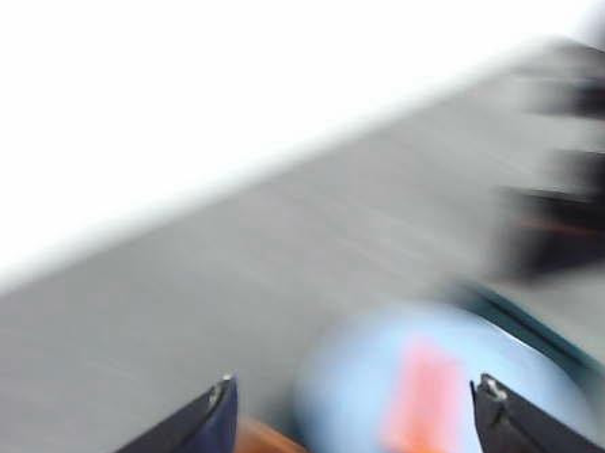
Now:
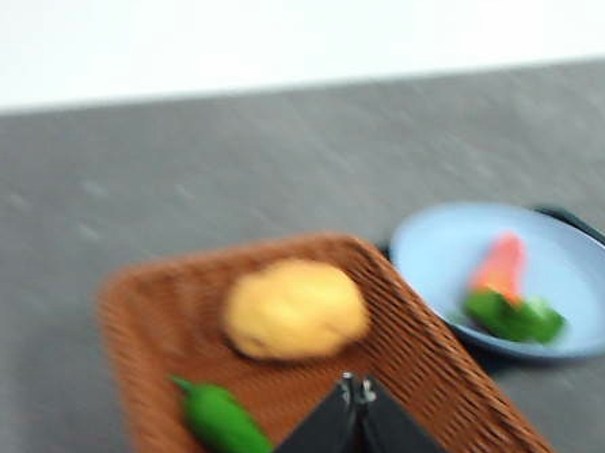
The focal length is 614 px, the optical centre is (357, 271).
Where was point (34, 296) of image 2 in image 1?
out of view
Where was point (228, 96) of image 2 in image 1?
[140, 220]
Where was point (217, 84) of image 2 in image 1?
[126, 211]
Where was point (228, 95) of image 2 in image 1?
[140, 218]
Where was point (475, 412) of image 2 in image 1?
out of view
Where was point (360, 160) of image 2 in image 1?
[277, 269]
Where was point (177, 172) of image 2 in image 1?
[96, 339]
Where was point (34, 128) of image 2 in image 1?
out of view
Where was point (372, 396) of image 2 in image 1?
on the gripper
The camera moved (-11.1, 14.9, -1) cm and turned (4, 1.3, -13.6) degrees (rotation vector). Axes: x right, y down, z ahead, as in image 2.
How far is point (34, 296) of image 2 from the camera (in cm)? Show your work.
Match in image 1: out of view, so can't triangulate
Estimated depth: about 46.7 cm
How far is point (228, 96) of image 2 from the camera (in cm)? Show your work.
Match in image 1: (140, 220)
Lens distortion: small
Without the rotation = (140, 220) rotated by (-4, -1.3, 13.6) degrees = (139, 211)
Parallax in y = 211 - 96 = 115 px
Pixels from centre = 211 - 271 = -60 px
Depth = (focal length * move down - pixels from centre * move ahead) / parallax = (614 * 14.9 - (-60) * (-1)) / 115 = (9148.6 - 60) / 115 = 9088.6 / 115 = 79.0 cm
